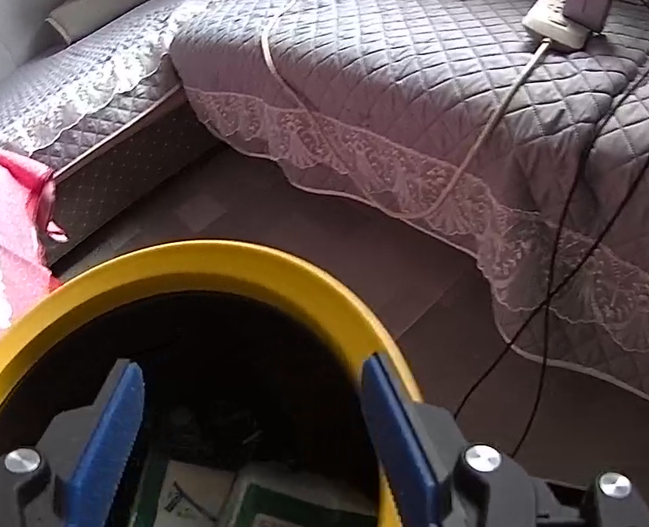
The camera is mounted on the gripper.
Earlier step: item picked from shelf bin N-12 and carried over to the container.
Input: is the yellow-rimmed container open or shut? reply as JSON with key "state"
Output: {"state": "open"}
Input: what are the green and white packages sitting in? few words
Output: the yellow-rimmed bin
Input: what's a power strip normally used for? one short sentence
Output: It's used to plug several electrical devices into one wall outlet.
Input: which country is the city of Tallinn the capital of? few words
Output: Estonia
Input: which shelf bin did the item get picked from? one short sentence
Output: The item was picked from shelf bin N-12.
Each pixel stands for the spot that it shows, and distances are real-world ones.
Input: Checking: how far is the spot at pixel (203, 193) from the spot at pixel (271, 370)?
Output: about 108.6 cm
